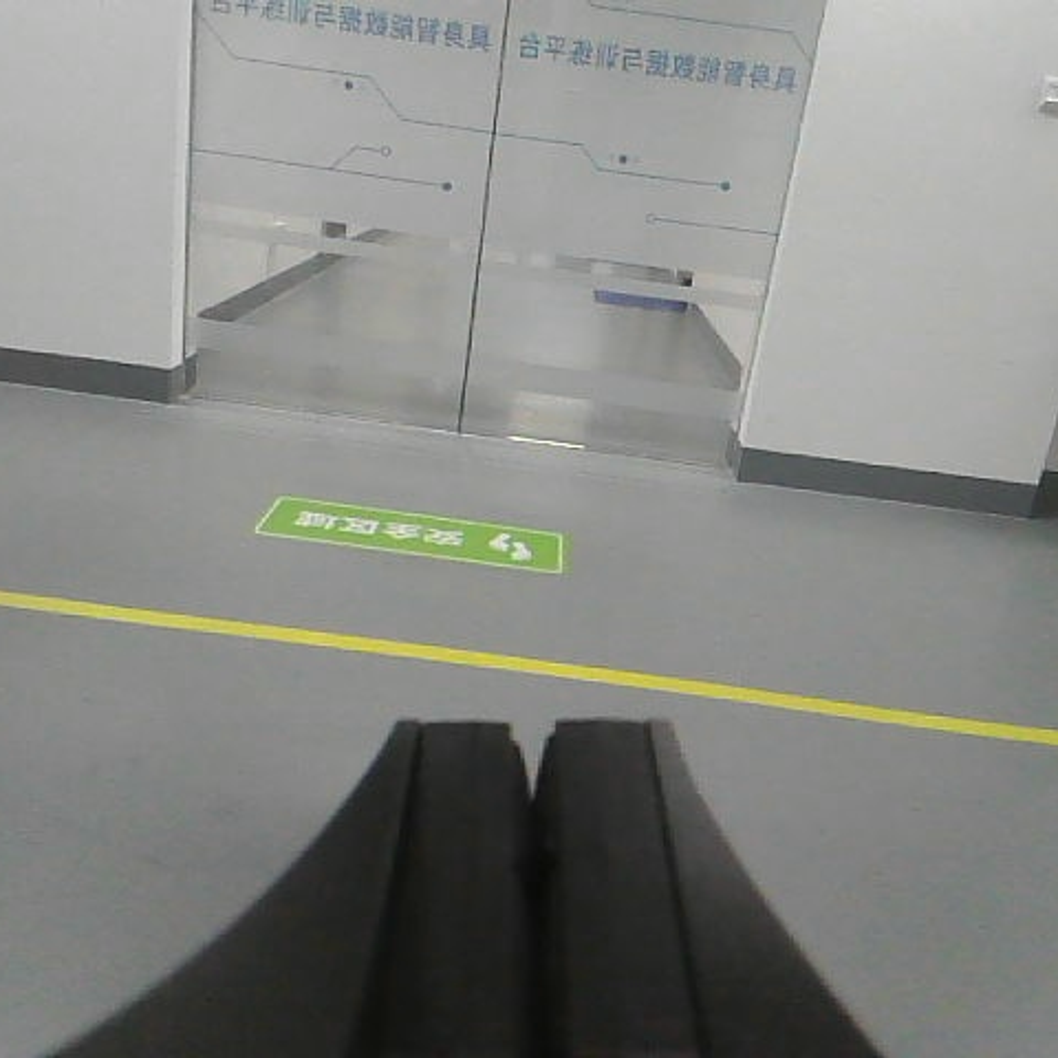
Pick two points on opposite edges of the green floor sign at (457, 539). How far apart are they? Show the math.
True size ≈ 75.7 cm
Opposite edges: (267, 514), (562, 553)
Size in the image = √((562 − 267)² + (553 − 514)²) = 298 px
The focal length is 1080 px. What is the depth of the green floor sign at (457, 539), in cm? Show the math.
Depth = focal length × true size ÷ size in the image = 1080 × 75.7 ÷ 298 = 274.3 cm
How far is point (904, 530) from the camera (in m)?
3.260
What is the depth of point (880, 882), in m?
1.638
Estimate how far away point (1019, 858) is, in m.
1.740
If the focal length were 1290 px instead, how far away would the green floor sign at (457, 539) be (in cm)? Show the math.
Depth = focal length × true size ÷ size in the image = 1290 × 75.7 ÷ 298 = 327.7 cm
